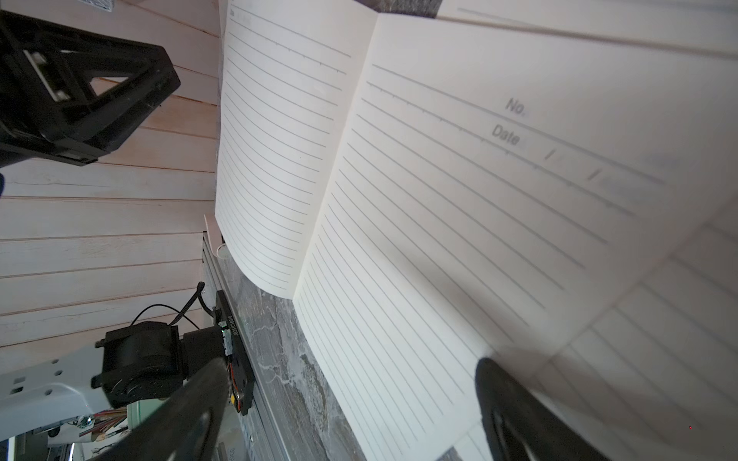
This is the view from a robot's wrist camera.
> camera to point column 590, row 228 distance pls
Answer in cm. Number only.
7.2
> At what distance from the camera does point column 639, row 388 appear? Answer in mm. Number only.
66
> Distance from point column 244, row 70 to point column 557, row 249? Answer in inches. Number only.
7.7
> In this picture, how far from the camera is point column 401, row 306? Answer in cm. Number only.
12.9
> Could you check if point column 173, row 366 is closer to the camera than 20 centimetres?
no
